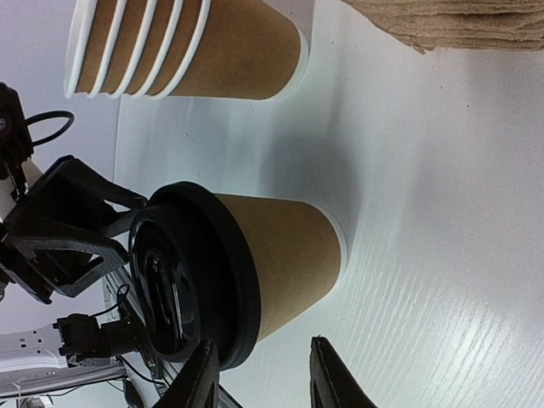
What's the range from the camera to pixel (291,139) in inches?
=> 7.8
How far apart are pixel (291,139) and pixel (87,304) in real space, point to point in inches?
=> 25.7
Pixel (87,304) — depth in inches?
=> 22.9
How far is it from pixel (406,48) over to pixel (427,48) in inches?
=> 2.1
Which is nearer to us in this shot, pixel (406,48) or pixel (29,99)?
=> pixel (406,48)
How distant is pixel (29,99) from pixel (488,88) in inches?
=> 25.0
